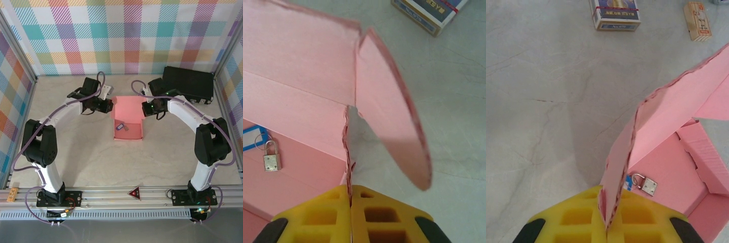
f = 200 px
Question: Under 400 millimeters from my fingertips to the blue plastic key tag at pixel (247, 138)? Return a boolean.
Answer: true

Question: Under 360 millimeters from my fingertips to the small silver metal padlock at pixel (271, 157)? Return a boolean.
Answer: true

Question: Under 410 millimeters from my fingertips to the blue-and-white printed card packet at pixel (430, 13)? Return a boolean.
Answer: true

